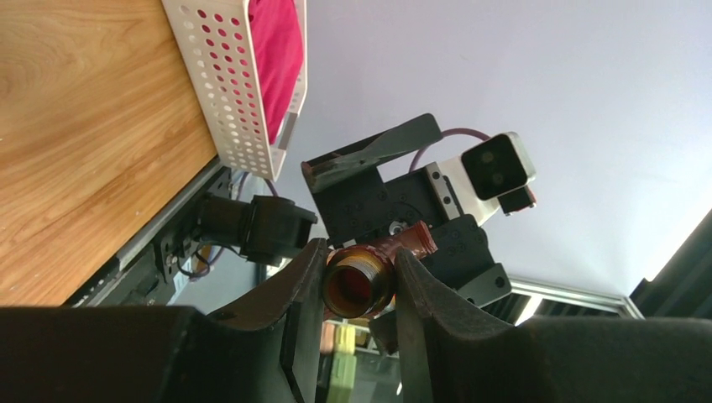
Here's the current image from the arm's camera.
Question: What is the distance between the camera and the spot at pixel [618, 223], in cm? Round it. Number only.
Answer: 79

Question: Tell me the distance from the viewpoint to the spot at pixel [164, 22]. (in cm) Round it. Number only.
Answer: 34

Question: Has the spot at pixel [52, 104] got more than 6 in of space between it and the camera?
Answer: yep

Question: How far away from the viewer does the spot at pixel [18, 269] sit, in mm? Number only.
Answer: 234

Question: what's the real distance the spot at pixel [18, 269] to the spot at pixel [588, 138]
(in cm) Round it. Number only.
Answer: 83

